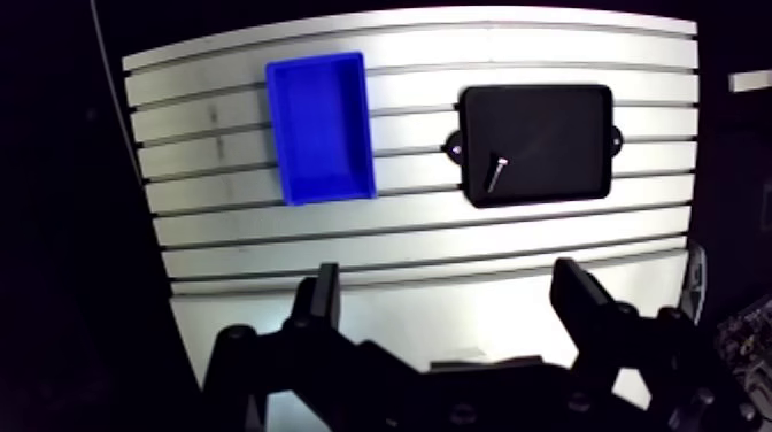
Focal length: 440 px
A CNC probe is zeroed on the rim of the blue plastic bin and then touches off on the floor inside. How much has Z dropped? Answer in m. 0.070 m.
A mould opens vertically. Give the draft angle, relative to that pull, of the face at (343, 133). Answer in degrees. 88 degrees.
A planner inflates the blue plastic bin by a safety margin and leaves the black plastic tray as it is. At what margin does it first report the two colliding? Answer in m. 0.107 m.
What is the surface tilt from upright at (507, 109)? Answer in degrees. 88 degrees.
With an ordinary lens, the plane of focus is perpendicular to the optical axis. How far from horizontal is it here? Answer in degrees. 18 degrees.
